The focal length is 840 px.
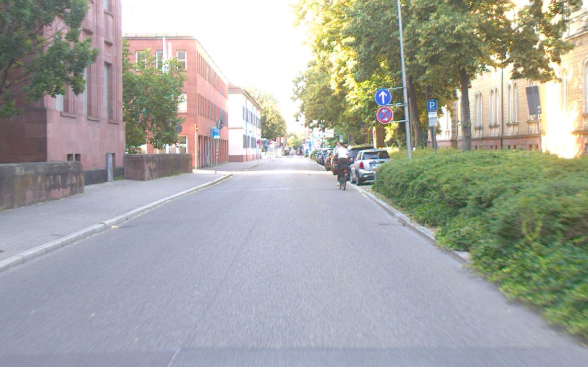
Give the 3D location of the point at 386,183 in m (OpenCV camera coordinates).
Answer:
(2.96, -0.01, 26.98)

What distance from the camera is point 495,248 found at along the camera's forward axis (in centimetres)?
1052

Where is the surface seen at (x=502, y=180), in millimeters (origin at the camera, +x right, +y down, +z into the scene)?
(3687, -56, 14845)

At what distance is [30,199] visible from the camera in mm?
21354

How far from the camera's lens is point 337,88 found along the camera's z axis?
62849 mm

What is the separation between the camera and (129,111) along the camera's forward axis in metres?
43.1

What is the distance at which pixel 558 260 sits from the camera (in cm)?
853

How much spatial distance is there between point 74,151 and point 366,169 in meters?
12.1

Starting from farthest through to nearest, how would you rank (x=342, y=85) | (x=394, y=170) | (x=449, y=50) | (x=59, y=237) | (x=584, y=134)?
1. (x=342, y=85)
2. (x=584, y=134)
3. (x=449, y=50)
4. (x=394, y=170)
5. (x=59, y=237)

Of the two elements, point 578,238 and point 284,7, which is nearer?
point 578,238

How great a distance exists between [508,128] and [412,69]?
3776cm

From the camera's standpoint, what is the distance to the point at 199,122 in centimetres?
6345

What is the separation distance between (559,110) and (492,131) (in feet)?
59.3

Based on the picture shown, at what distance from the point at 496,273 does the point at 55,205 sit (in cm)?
1448

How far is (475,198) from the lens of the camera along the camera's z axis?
14.6 meters

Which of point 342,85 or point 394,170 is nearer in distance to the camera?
point 394,170

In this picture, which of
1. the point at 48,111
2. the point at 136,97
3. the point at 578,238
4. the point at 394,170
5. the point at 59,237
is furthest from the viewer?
the point at 136,97

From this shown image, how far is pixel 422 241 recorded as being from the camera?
14579 millimetres

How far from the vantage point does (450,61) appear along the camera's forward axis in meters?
32.4

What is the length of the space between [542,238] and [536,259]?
632mm

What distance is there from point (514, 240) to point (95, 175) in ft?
78.1

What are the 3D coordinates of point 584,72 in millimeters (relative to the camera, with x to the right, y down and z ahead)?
(18877, -6848, 54175)
